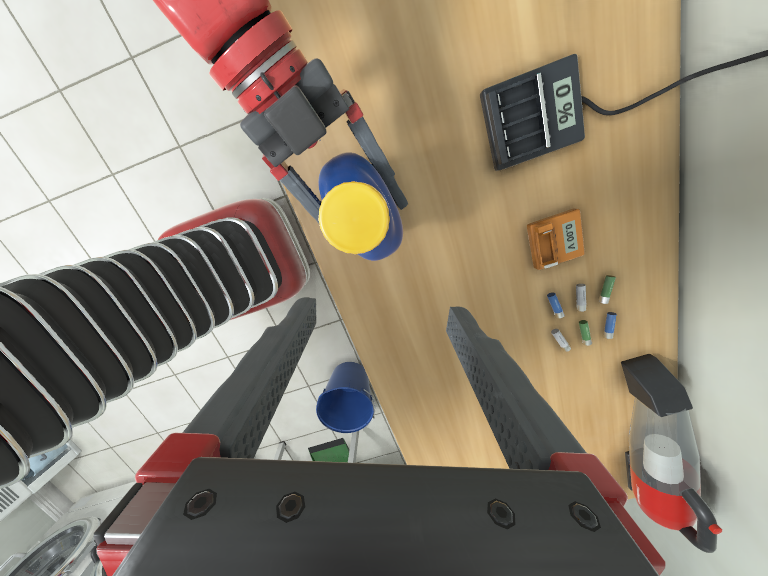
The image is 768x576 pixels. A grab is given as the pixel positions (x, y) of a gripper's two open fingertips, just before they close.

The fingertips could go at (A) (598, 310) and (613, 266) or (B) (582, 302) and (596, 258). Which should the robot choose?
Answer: A

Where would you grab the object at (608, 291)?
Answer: [[600, 307], [606, 268]]

